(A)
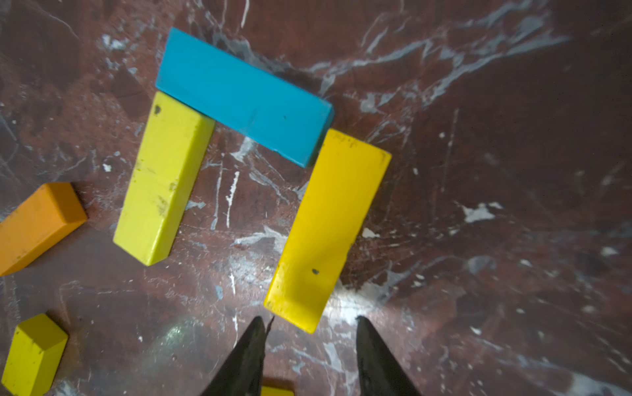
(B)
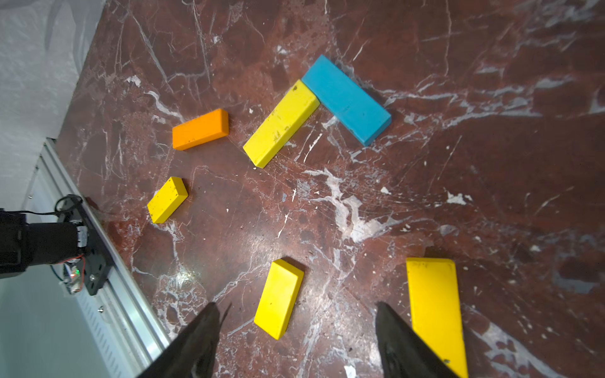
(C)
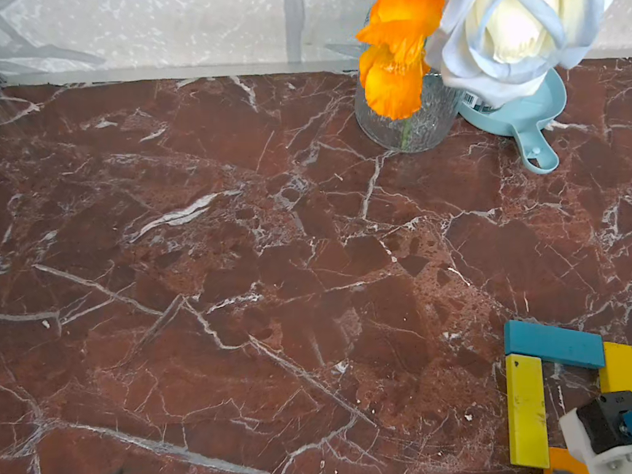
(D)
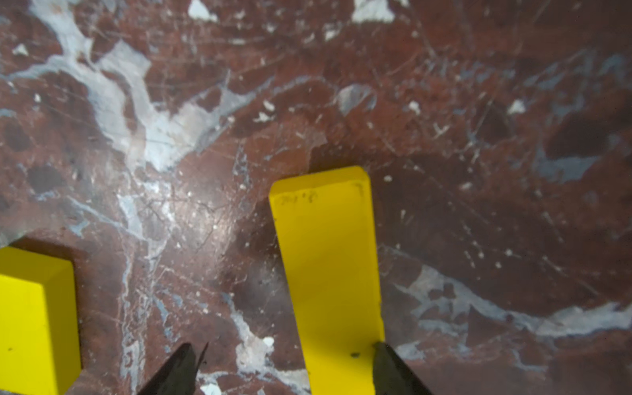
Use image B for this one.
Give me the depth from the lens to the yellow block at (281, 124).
Around 21.6 cm
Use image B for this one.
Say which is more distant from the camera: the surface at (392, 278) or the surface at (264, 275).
The surface at (264, 275)
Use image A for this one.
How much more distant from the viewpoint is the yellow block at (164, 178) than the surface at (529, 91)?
Around 2.8 cm
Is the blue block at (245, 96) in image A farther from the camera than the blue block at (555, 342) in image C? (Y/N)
N
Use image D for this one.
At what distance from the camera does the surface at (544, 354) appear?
Around 12.2 cm
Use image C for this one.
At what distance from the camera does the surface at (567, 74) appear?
Around 56.0 cm
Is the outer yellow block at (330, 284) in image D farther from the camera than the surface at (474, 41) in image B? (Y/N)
N
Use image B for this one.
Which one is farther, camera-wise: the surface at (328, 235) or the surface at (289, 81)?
The surface at (289, 81)
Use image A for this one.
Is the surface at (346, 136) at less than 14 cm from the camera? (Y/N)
Y
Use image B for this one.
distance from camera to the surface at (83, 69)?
Around 46.1 cm
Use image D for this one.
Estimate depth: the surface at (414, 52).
Around 8.4 cm
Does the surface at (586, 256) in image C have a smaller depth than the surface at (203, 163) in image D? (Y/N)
N
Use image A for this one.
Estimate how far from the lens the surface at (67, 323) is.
Around 17.5 cm
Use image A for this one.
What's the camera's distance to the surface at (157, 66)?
Around 13.1 cm
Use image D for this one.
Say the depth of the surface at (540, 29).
Around 8.4 cm
